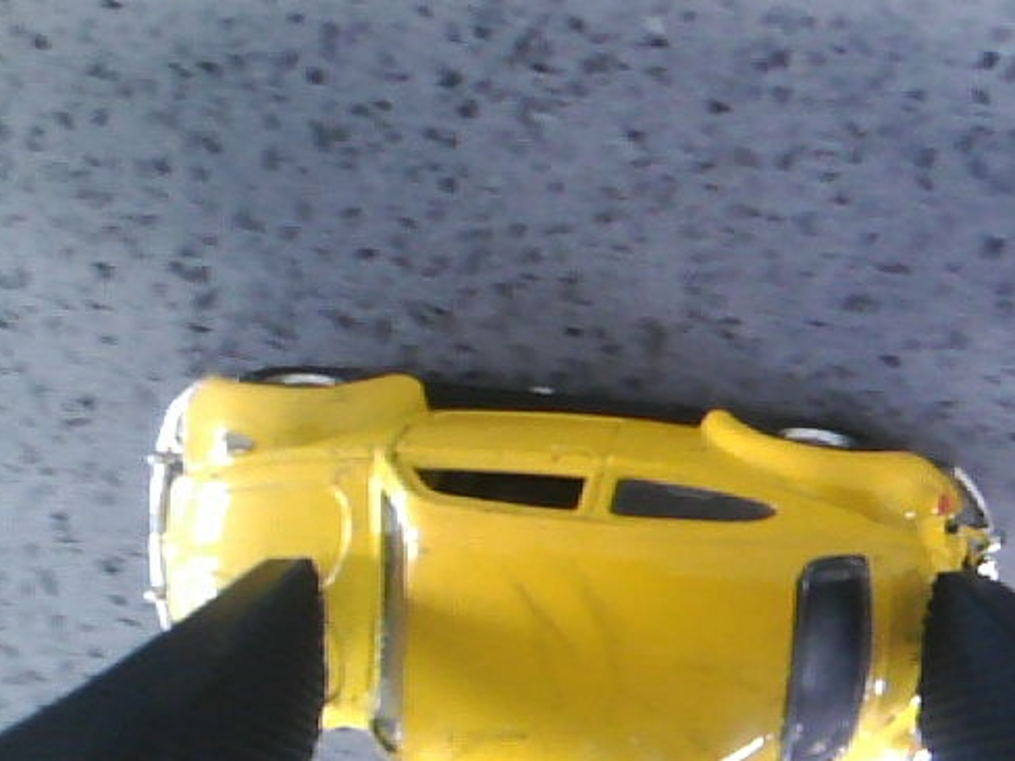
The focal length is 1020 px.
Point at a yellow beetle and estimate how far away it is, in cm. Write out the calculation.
Location: (595, 608)
Opposite edges: (150, 551), (918, 639)
Size in pixels = √((918 − 150)² + (639 − 551)²) = 773 px
Actual size ≈ 8.9 cm
Distance = focal length × actual size / size in pixels = 1020 × 8.9 / 773 = 11.7 cm
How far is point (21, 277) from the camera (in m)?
0.147
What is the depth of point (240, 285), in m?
0.144
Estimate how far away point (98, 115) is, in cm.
14.2
